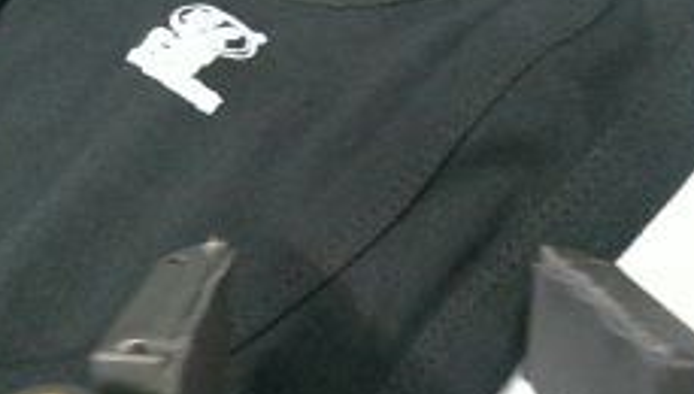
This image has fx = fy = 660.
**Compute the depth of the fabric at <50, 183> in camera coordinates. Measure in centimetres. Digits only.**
13.2

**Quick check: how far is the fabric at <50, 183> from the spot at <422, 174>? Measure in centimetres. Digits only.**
7.8

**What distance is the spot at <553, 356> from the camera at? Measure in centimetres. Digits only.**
8.3

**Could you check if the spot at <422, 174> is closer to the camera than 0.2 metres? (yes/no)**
yes

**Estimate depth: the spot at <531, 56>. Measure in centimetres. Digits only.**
11.4

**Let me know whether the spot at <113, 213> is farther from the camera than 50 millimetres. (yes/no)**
yes

